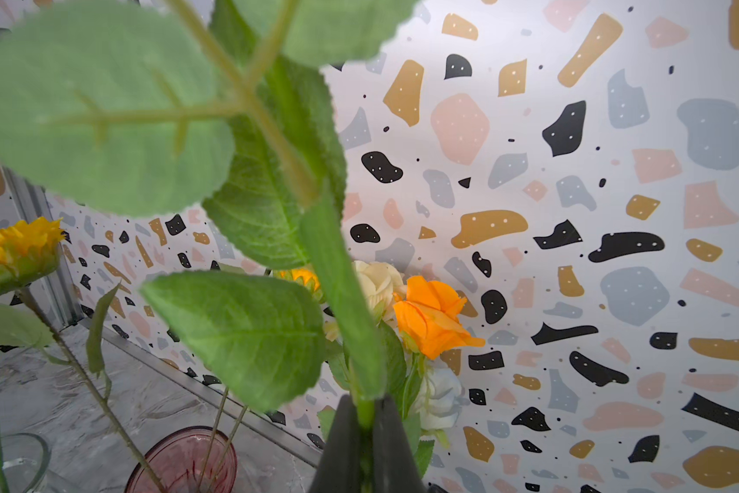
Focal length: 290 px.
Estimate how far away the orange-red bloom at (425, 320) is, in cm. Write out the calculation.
Physical size ~ 5.6 cm
Edge pixels: (403, 331), (465, 303)
Size in pixels = sqrt((465 - 403)**2 + (331 - 303)**2) = 68 px
Distance = focal length * physical size / size in pixels = 290 * 5.6 / 68 = 23.9 cm
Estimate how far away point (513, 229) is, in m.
0.31
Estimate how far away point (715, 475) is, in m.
0.33
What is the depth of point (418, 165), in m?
0.32
